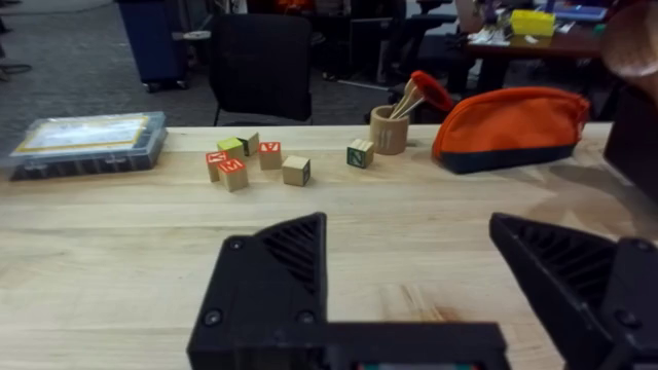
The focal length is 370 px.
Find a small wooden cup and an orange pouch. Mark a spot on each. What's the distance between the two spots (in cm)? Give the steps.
Small wooden cup: pixel (391, 130), depth ≈ 55.9 cm
Orange pouch: pixel (511, 125), depth ≈ 53.4 cm
Gap in the image plane ≈ 16.7 cm
Depth gap = 55.9 - 53.4 = 2.5 cm
Total distance = √(gap in the image plane² + depth gap²) = √(16.7² + 2.5²) = 16.9 cm
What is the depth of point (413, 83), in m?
0.540
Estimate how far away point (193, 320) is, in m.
0.342
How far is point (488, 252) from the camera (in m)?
0.410
